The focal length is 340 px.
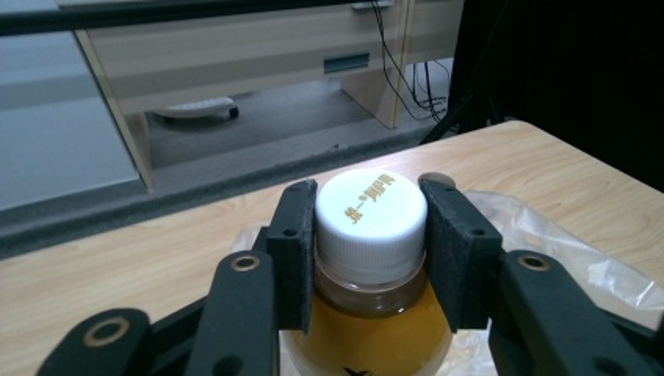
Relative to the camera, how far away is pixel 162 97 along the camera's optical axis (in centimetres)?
123.5

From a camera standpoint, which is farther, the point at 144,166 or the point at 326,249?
the point at 144,166

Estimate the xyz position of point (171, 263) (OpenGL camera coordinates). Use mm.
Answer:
(-165, -77, -346)

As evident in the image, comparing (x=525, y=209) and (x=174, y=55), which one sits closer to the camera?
(x=525, y=209)

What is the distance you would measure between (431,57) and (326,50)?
1.812ft

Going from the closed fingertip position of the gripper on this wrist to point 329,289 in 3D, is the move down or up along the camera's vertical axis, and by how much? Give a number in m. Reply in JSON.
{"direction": "down", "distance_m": 0.017}

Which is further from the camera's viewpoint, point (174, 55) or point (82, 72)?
point (174, 55)

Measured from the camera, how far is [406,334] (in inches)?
3.22

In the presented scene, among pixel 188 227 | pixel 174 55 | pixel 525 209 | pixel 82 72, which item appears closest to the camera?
pixel 525 209

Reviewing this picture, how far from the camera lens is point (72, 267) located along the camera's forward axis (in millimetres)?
343

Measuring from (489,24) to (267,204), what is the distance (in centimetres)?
121.9

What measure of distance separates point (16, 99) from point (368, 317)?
1388 mm

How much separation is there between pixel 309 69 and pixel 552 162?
1.108m

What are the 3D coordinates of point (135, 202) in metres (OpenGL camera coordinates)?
(-0.768, -0.057, -1.318)

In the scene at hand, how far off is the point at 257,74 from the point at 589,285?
1.296m

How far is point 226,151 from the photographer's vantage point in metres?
1.606

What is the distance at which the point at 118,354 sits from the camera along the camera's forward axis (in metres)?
0.049

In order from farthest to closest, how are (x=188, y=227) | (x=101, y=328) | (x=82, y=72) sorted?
1. (x=82, y=72)
2. (x=188, y=227)
3. (x=101, y=328)

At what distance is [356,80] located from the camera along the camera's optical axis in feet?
6.358

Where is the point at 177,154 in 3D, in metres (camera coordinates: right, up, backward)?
(-0.723, 0.159, -1.584)

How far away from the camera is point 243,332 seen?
0.051 m

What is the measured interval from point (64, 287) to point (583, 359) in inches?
16.14

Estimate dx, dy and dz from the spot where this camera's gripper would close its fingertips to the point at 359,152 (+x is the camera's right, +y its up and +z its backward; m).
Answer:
(0.116, 0.174, -1.480)

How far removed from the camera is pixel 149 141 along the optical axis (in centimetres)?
167.3

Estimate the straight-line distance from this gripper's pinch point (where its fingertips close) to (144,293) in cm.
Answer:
29.2

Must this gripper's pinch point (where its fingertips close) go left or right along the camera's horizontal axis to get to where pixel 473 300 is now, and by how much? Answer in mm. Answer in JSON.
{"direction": "right", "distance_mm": 22}

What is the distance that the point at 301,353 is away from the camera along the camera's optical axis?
3.49 inches
